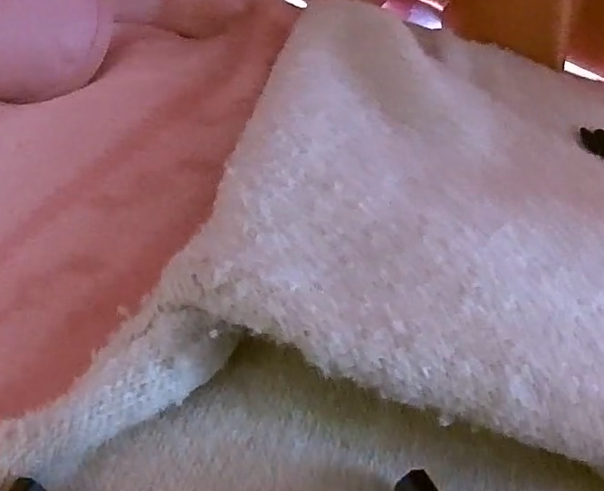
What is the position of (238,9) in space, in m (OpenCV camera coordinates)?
(-0.029, -0.128, 0.279)

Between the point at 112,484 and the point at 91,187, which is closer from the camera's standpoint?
the point at 112,484

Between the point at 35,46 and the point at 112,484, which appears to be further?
the point at 35,46

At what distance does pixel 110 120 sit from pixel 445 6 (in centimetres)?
20.8

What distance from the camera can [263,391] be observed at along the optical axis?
125 millimetres

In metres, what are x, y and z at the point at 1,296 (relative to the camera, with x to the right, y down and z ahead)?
(-0.082, 0.012, 0.137)

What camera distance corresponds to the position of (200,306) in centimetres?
10.3

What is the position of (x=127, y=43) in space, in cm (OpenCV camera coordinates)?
(-7.9, -9.9, 24.5)

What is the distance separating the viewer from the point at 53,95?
0.211 metres

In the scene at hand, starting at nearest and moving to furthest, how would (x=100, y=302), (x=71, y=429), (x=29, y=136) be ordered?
(x=71, y=429) < (x=100, y=302) < (x=29, y=136)

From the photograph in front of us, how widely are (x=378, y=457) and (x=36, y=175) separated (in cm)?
14.3

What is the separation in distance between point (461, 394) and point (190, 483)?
0.059 meters

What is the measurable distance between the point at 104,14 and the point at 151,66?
0.033 m

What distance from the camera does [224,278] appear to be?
0.103 m

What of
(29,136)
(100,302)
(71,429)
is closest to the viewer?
(71,429)

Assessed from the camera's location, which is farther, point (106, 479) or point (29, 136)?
point (29, 136)

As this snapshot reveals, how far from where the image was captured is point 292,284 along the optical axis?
0.353 ft

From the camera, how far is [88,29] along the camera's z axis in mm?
217

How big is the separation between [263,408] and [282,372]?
11mm

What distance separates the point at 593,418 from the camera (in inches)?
4.19

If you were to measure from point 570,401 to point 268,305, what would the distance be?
69 mm

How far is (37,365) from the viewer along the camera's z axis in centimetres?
12.4

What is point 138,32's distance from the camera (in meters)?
0.251
